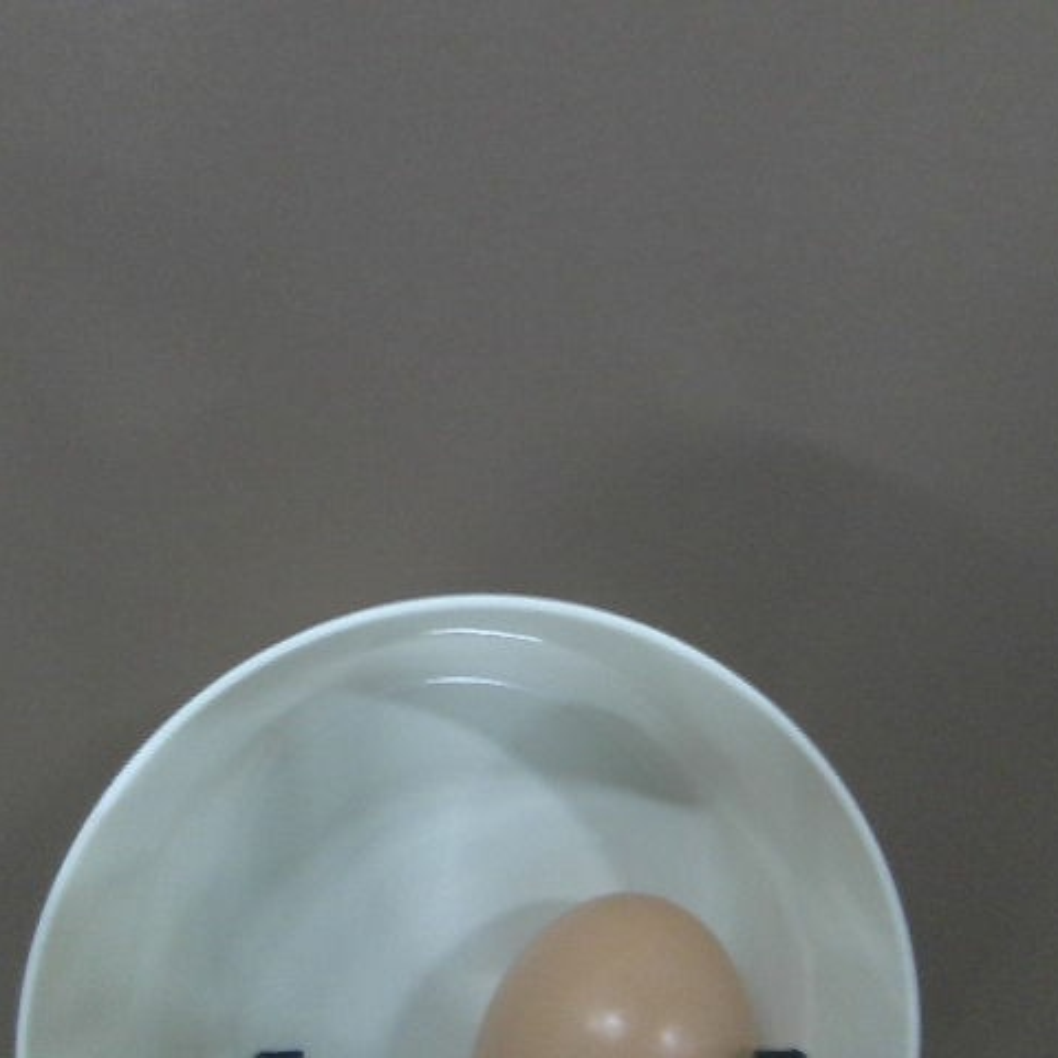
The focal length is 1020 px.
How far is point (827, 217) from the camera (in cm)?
19.3
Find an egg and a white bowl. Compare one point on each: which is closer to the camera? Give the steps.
Egg: pixel (613, 981), depth ≈ 14.6 cm
White bowl: pixel (190, 884), depth ≈ 17.3 cm
Depths: 14.6 < 17.3
Closer: egg
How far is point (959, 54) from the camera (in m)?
0.196
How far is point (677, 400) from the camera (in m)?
0.190
